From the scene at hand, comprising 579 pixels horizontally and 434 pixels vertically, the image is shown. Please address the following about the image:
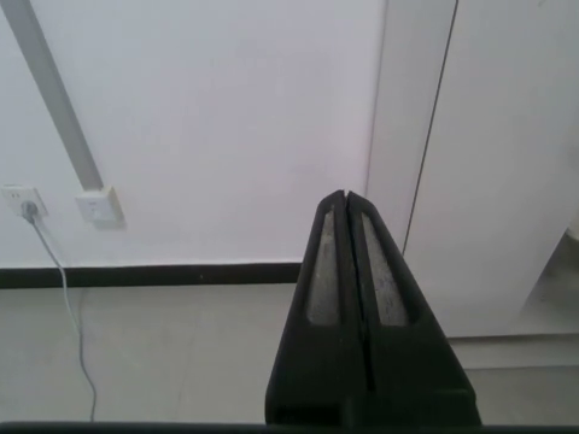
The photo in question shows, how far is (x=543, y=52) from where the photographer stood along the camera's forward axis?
1.225 feet

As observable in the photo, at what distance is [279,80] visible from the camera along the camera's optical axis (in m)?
0.66

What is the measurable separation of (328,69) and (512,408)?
29.31 inches

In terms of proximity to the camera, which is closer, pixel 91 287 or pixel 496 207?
pixel 496 207

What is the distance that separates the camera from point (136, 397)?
78.3 cm

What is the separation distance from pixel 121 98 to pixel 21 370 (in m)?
0.60

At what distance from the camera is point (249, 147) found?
0.74m

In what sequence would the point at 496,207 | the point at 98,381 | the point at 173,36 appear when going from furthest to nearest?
the point at 98,381 > the point at 173,36 > the point at 496,207

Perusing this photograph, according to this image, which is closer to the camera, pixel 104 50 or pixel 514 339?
pixel 104 50

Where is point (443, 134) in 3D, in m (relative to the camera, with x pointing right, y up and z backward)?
(0.172, 0.092, -0.427)

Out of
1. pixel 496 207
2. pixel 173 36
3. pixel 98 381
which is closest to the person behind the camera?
pixel 496 207

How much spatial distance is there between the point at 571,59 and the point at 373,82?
320 mm

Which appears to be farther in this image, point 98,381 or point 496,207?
point 98,381

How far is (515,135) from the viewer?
0.43 m

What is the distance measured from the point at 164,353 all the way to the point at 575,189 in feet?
2.63

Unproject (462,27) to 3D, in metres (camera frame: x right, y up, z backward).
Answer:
(0.162, 0.178, -0.356)

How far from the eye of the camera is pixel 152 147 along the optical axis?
73.7 cm

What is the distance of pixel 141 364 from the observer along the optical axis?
0.83m

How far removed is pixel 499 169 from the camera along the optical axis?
1.512 ft

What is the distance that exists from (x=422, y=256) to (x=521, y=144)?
0.20 metres

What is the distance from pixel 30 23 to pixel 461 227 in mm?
698

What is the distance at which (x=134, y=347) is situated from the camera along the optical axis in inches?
33.60

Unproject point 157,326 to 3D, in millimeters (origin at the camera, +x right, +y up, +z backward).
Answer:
(-293, -244, -884)
